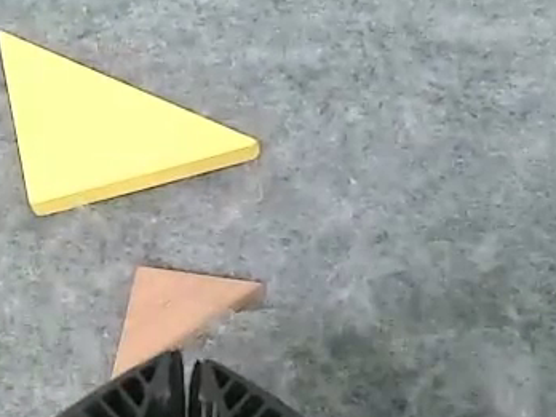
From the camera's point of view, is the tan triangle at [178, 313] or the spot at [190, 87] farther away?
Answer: The spot at [190, 87]
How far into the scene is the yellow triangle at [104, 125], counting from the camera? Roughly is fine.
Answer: 0.22 m
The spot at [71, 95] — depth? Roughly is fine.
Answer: 0.23 m
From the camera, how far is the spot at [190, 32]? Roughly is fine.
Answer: 0.25 m
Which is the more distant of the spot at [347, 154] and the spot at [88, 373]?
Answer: The spot at [347, 154]
